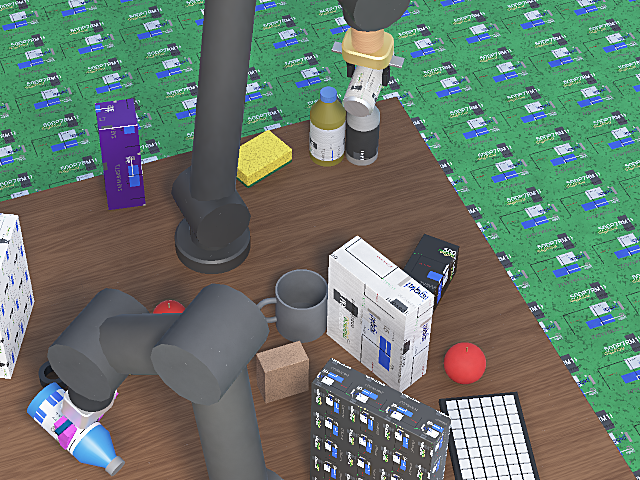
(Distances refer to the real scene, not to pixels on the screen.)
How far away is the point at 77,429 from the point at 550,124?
2197 mm

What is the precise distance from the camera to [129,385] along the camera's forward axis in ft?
8.44

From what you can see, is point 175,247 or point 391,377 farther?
point 175,247

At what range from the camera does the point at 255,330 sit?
202.1 centimetres

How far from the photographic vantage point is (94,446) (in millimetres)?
2377

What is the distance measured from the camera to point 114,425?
251.9cm

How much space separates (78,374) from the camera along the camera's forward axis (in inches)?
85.13

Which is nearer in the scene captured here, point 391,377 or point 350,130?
point 391,377

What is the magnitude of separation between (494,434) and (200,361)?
2.318 ft

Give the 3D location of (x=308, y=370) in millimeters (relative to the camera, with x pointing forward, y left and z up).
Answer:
(2530, 19, -211)

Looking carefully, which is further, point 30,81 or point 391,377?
point 30,81

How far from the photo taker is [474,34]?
14.727 feet

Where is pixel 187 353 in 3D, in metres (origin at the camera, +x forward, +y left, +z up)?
(1.963, 0.166, -0.142)

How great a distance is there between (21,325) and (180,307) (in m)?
0.27

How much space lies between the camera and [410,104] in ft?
14.07

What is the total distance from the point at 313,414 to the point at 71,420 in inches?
14.15

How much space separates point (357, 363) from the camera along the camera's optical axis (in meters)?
2.61
